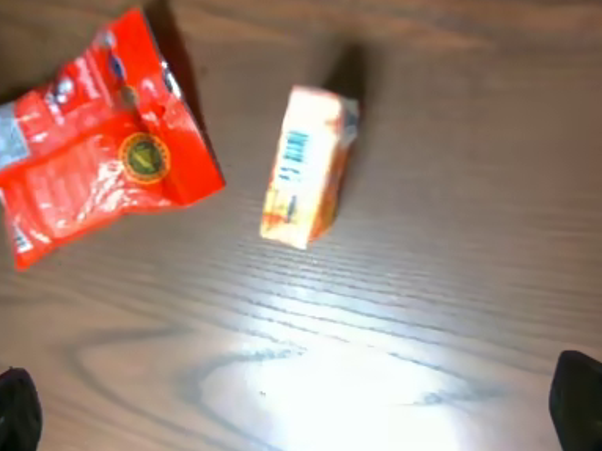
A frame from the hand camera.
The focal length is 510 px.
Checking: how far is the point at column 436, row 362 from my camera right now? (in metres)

Estimated at 0.287 metres.

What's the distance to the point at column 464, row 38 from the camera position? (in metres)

I'd estimate 0.253 metres.

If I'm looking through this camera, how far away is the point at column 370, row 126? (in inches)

Roughly 10.8 inches.

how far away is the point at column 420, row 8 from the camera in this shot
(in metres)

0.256 metres, roughly.

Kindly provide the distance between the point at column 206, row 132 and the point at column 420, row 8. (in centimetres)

I get 13.5 centimetres.

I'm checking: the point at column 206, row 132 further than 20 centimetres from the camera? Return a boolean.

true

